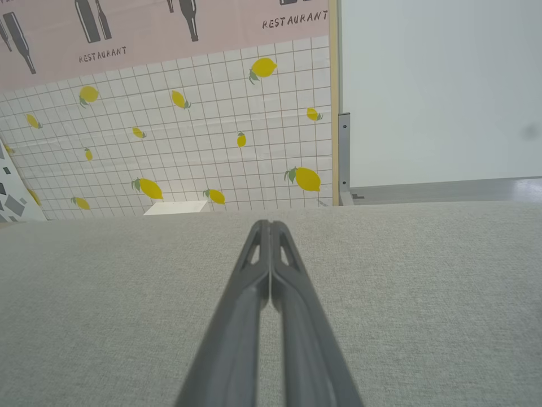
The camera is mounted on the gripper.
Behind the spot at <318, 152>, at a greater camera distance, sits the spot at <5, 169>, by 7.4 inches.
Of the spot at <273, 24> and the spot at <306, 203>, the more remote from the camera is the spot at <306, 203>.
From the look of it, the spot at <211, 238> is 15.4 inches from the camera.
From the lens, the spot at <73, 133> is about 38.1 inches away.
The depth at the spot at <444, 245> is 12.8 inches.
